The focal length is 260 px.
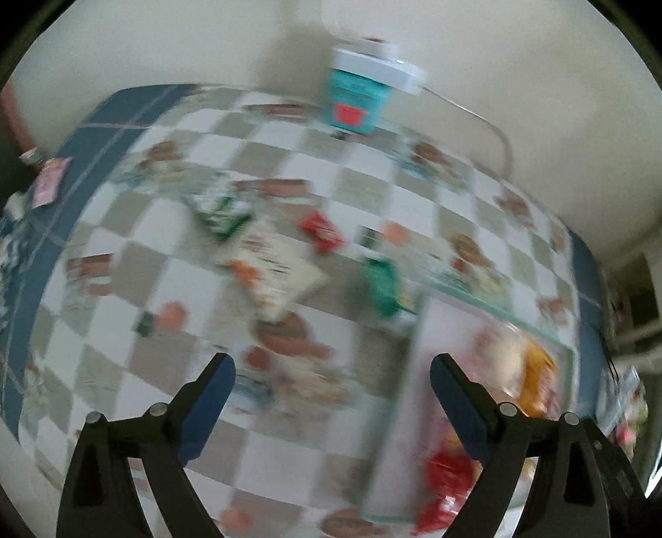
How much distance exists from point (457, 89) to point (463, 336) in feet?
1.139

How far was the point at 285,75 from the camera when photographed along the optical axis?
33.1cm

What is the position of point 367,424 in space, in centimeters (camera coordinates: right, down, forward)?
(3.2, 13.6, 19.5)

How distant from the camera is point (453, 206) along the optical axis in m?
0.318

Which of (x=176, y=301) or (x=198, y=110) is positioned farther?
(x=198, y=110)

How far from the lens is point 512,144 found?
1.056ft

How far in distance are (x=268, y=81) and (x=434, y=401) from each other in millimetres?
511

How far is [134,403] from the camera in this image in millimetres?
159

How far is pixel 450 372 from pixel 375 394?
0.138 meters

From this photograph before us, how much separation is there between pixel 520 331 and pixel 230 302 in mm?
327

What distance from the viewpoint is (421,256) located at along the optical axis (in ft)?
0.896

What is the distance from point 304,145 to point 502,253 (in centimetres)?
31.0

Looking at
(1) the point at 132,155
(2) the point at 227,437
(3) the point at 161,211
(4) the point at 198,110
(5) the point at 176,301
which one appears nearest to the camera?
(2) the point at 227,437

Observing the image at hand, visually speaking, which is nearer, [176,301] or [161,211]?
[176,301]

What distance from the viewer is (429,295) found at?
0.816ft

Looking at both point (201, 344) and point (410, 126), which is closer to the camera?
point (201, 344)

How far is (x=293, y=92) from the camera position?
0.360 meters

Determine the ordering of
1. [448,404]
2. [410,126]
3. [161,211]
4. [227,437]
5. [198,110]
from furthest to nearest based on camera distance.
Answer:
[410,126]
[198,110]
[161,211]
[227,437]
[448,404]

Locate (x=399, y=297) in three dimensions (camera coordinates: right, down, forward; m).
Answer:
(0.051, 0.021, 0.187)

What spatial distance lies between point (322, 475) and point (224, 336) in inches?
5.92

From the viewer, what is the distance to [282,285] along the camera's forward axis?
21.6 cm

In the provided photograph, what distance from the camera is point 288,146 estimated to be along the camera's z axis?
1.003 feet

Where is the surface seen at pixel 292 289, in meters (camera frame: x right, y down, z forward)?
(-0.033, 0.017, 0.218)
